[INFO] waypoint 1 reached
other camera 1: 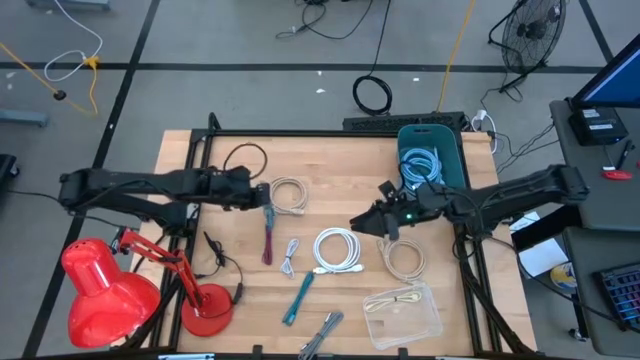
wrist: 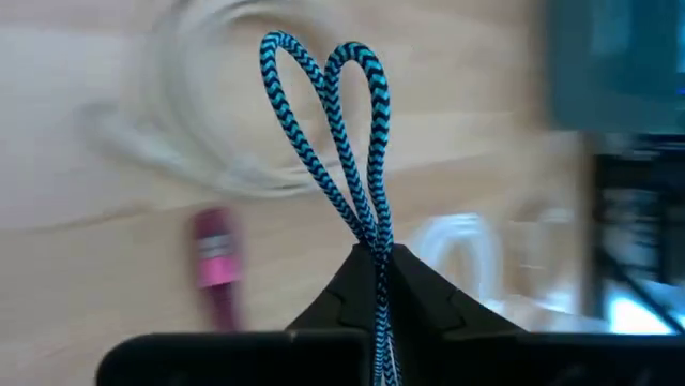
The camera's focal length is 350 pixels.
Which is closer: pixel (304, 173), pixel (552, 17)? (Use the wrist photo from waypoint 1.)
pixel (304, 173)

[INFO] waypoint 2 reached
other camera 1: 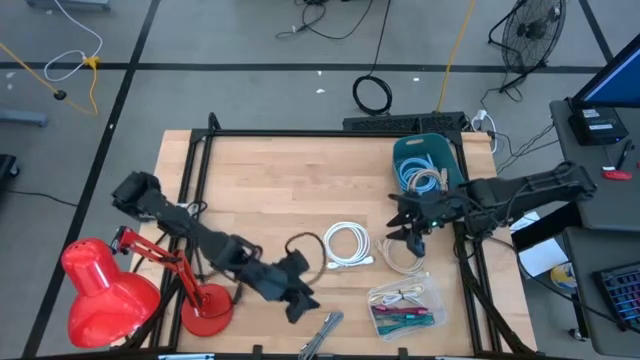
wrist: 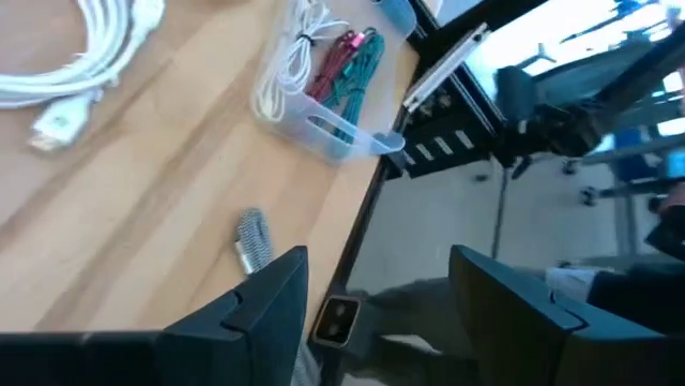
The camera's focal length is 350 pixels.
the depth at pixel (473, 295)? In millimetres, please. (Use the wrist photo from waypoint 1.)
368 millimetres

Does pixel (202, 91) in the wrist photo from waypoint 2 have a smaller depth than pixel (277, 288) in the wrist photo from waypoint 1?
no

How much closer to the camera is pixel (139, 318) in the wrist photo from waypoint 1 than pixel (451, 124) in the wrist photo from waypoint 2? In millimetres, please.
427 millimetres

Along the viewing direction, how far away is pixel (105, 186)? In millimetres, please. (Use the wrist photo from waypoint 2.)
238 millimetres

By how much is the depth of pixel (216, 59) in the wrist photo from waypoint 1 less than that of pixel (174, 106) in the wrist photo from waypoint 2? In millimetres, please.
77 millimetres

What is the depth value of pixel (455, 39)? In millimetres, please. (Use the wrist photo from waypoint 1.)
337 millimetres

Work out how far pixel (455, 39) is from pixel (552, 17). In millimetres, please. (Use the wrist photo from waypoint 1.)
176 millimetres

